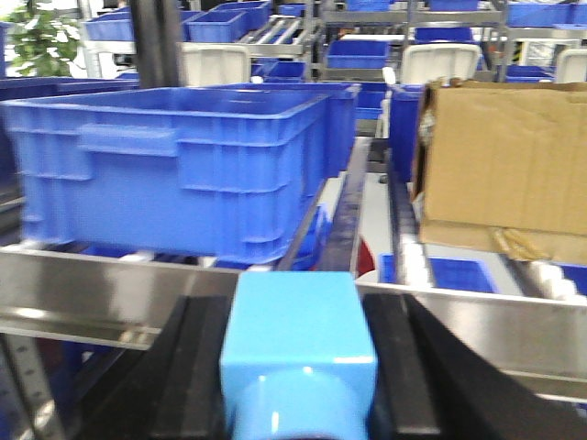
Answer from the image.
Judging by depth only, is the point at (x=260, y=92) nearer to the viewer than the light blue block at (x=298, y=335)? no
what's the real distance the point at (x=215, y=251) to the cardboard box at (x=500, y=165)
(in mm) The distance is about 328 mm.
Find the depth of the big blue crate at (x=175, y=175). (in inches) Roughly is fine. Roughly 19 in.
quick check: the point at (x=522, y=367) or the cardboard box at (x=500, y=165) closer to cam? Pretty sure it's the point at (x=522, y=367).
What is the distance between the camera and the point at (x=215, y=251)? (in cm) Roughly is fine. Looks like 49 cm.
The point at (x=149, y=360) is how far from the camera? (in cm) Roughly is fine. Close to 8 cm.
